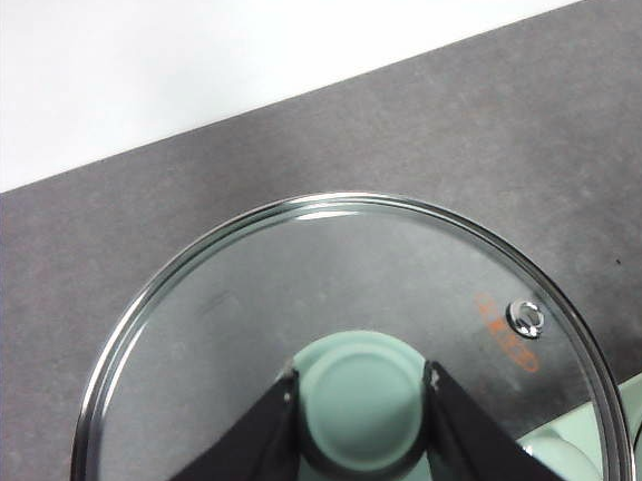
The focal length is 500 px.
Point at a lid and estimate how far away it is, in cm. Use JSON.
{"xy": [395, 275], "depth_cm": 41.0}
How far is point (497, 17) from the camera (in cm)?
56.4
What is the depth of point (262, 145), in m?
0.49
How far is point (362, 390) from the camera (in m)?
0.11
